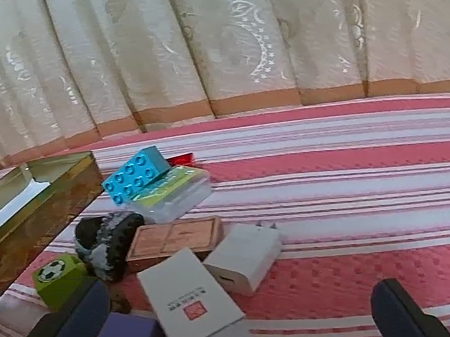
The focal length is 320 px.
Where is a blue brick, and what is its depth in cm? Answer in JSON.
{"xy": [147, 164], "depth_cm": 30.7}
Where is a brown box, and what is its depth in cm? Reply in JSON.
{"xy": [156, 242], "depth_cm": 24.1}
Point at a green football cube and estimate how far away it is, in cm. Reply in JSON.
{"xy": [58, 279], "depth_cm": 19.9}
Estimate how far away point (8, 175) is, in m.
0.42
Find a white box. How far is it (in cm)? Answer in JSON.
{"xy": [205, 325], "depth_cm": 15.1}
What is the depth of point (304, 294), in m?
0.19
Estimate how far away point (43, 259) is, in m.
0.28
